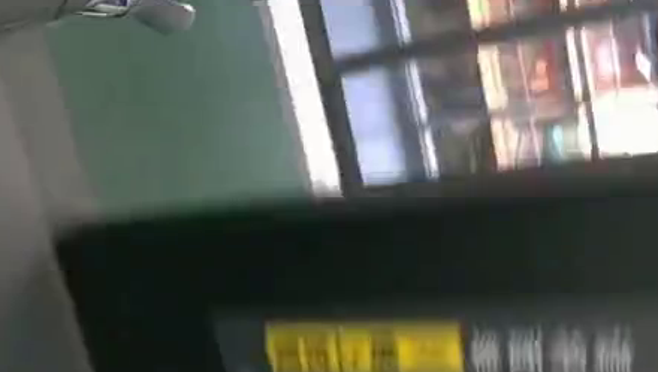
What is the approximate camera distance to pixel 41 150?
368 mm

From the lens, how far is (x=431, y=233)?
0.292 m

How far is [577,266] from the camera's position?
0.276m

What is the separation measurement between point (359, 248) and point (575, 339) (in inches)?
3.92

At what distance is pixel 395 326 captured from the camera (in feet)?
1.026

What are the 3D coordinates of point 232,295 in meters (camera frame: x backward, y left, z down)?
(-0.338, 0.052, 0.057)

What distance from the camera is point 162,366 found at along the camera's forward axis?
14.56 inches

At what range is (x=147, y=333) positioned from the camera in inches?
14.41

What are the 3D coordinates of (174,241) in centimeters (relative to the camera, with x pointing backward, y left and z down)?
(-34.1, 8.4, 3.0)

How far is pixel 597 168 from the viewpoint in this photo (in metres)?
0.280

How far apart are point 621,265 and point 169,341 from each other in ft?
0.769

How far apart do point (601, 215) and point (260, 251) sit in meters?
0.156

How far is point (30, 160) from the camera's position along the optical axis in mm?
359

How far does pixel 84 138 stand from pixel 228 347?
16.8cm

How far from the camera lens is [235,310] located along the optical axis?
1.116ft

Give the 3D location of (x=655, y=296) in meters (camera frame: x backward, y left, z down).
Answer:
(-0.271, -0.130, 0.044)

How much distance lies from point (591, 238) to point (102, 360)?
0.284 m

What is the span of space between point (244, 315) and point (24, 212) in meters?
0.139
